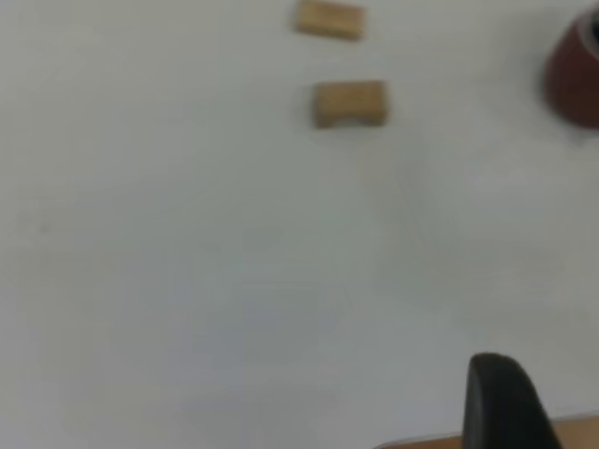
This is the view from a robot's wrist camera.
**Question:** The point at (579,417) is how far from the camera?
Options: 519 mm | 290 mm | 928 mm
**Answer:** 519 mm

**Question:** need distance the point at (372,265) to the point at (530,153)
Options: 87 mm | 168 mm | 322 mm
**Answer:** 168 mm

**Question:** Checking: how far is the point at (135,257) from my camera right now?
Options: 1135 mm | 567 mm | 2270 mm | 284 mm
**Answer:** 567 mm

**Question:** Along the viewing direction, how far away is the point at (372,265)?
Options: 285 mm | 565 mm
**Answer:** 565 mm

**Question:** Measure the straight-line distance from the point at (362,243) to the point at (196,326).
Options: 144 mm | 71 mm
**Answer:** 144 mm

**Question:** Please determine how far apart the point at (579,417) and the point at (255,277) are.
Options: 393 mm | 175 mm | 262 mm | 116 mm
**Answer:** 262 mm

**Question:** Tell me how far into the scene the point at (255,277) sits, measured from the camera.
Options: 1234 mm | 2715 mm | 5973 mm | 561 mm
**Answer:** 561 mm

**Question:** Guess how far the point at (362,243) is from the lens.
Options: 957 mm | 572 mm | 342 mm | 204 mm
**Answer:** 572 mm

